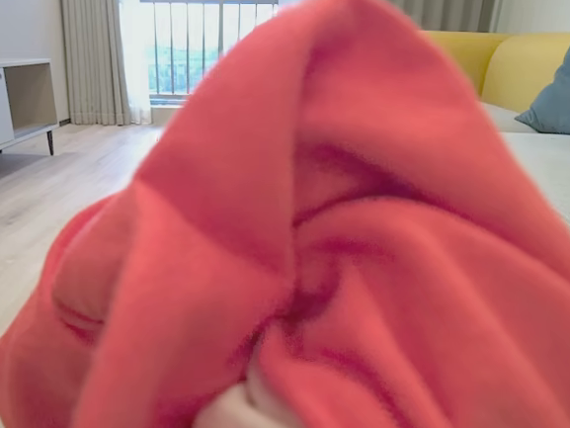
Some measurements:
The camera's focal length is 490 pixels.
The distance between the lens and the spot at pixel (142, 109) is 3.56 m.
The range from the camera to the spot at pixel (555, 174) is 1.10 m.
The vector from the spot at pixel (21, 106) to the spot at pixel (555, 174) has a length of 2.18 m.
